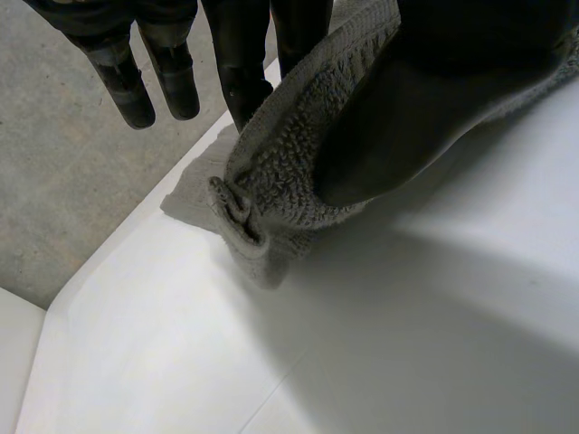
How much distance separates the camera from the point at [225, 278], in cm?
23.2 cm
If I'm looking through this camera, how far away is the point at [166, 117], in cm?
61.2 cm
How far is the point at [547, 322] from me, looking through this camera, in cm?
10.0 cm
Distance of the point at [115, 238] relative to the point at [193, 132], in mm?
227 mm
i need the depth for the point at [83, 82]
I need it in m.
0.546 m
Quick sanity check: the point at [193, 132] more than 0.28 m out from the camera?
yes
